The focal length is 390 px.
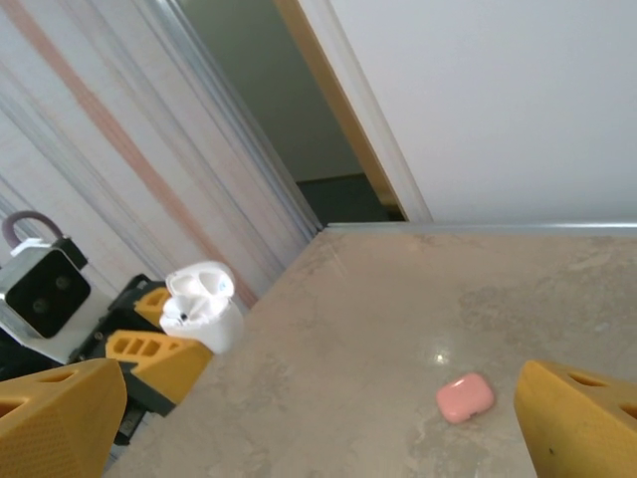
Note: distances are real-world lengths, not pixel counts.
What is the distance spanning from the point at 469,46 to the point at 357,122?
0.920 feet

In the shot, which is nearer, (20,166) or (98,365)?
(98,365)

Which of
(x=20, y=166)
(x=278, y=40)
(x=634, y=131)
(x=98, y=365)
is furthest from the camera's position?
(x=278, y=40)

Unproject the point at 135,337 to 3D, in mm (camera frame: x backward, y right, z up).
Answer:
(-228, -105, -59)

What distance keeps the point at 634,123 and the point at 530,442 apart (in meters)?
0.597

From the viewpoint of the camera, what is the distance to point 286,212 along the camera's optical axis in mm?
1003

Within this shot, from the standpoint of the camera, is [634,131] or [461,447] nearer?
[461,447]

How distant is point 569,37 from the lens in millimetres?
493

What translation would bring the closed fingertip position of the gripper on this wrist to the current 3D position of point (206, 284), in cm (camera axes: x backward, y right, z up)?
(-13.1, -6.4, 0.6)

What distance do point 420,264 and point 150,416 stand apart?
0.586 metres

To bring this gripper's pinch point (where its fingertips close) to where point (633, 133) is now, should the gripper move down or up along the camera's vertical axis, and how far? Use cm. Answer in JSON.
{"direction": "up", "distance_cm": 17.2}

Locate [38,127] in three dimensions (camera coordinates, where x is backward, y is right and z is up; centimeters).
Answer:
(-67.1, -48.0, 18.8)

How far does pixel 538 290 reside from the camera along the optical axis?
0.518 metres

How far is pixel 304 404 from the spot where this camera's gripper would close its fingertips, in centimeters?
52.2

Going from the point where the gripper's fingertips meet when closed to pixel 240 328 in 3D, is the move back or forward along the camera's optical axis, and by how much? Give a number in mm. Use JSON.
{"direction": "forward", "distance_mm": 123}

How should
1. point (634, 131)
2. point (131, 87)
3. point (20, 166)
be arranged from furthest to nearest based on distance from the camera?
point (131, 87)
point (20, 166)
point (634, 131)

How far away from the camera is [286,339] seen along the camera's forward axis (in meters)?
0.717

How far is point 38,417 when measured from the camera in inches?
2.68

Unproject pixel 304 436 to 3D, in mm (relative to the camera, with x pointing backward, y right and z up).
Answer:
(-526, -16, -270)

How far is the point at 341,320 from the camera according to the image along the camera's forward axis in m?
0.677

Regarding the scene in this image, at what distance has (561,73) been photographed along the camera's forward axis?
52.5 centimetres

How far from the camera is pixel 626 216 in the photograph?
0.579 m

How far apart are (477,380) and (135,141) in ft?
2.376

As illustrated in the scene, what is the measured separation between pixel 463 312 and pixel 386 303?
134 mm

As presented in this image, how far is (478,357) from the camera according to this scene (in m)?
0.487

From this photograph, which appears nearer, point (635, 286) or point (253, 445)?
point (635, 286)

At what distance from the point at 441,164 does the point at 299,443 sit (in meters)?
0.546
